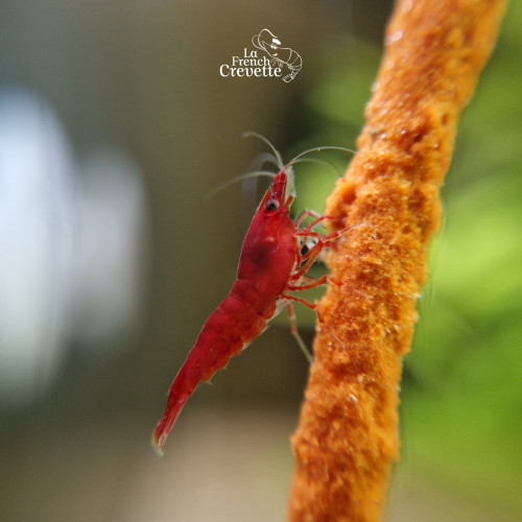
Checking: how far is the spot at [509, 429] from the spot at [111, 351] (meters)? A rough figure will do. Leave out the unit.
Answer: 0.03
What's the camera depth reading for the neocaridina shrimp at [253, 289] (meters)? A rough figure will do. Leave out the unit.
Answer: 0.04
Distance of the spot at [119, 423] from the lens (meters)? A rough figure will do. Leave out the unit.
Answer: 0.05
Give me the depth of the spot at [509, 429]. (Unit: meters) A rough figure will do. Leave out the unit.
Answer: 0.04
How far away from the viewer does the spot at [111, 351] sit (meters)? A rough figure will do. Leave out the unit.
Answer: 0.05
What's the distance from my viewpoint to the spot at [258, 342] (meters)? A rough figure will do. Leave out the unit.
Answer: 0.04
